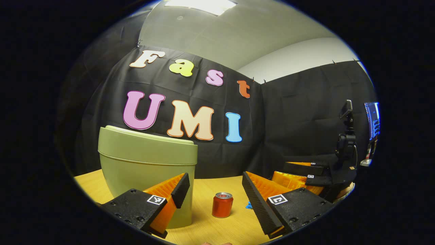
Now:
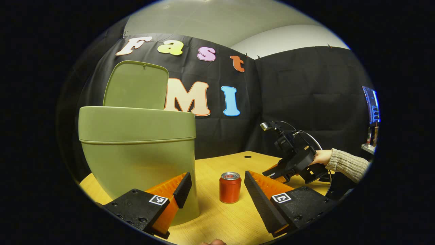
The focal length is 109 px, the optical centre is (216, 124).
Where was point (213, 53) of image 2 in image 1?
[221, 77]
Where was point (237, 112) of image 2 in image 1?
[239, 138]
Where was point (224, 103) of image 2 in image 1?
[227, 129]
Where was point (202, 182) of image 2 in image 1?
[198, 199]
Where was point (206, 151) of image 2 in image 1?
[206, 173]
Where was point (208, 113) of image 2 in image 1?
[211, 138]
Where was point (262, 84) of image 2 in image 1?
[266, 111]
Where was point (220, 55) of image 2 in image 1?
[227, 79]
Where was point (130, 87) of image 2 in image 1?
moved
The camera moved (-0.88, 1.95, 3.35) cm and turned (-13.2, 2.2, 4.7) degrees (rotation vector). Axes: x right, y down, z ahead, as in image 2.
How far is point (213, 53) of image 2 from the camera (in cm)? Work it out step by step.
Same point in image 1: (221, 77)
Lens distortion: too large to triangulate
Depth by eye ≈ 82.8 cm
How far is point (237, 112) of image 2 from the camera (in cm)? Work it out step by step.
Same point in image 1: (239, 138)
Lens distortion: small
Corrected for the turn = (239, 138) rotated by (13.2, -2.2, -4.7) degrees = (235, 111)
Shift in x = 235 - 237 = -2 px, too small to triangulate
Depth by eye ≈ 89.3 cm
